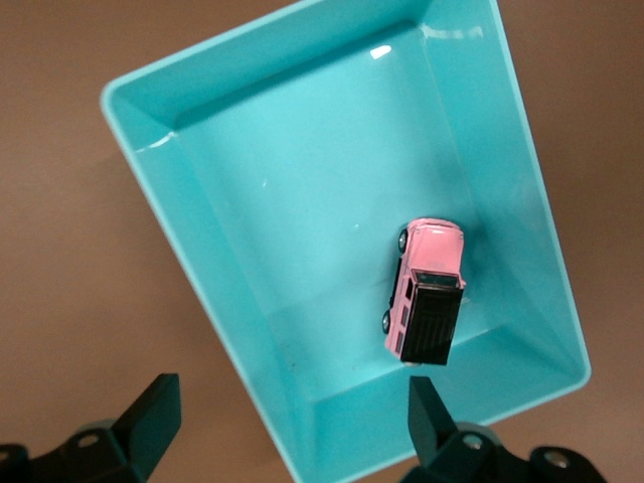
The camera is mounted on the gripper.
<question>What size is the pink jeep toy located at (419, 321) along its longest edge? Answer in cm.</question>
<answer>11.0cm.</answer>
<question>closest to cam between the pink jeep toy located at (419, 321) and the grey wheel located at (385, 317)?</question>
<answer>The pink jeep toy.</answer>
